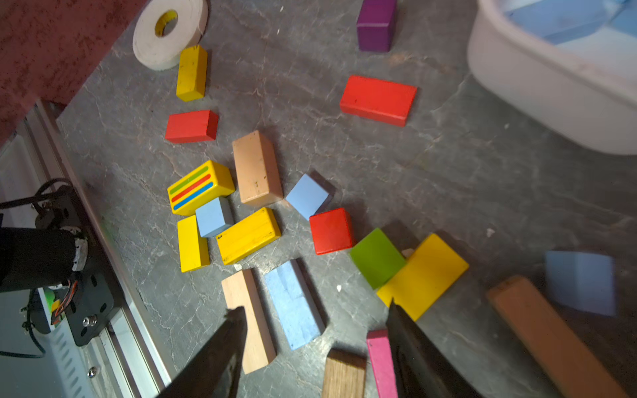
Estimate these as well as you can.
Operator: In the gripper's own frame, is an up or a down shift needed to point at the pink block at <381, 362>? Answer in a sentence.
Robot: In the gripper's own frame, pointing straight at the pink block at <381, 362> requires the gripper to move down.
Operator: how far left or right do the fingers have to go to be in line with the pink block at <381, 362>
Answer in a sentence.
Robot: Seen from the wrist camera, the pink block at <381, 362> is offset from the fingertips by 4.7 centimeters right.
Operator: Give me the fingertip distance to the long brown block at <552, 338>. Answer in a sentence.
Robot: Measured from the fingertips, the long brown block at <552, 338> is 15.2 centimeters away.
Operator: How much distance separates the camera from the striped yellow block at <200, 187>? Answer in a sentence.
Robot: The picture puts the striped yellow block at <200, 187> at a depth of 21.8 centimeters.
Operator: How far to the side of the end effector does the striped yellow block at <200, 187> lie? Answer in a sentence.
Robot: To line the gripper up with the striped yellow block at <200, 187>, it needs to move 11.3 centimeters left.
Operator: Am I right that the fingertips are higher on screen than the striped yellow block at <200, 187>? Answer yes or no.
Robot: No.
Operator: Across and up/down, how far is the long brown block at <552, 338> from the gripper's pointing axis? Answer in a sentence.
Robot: To center the long brown block at <552, 338> on the tool axis, the gripper moves 14.3 centimeters right and 4.5 centimeters down.
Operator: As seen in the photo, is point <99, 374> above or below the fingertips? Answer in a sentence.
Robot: In the photo, point <99, 374> is below the fingertips.
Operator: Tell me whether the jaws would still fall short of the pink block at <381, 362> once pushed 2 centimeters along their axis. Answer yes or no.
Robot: yes
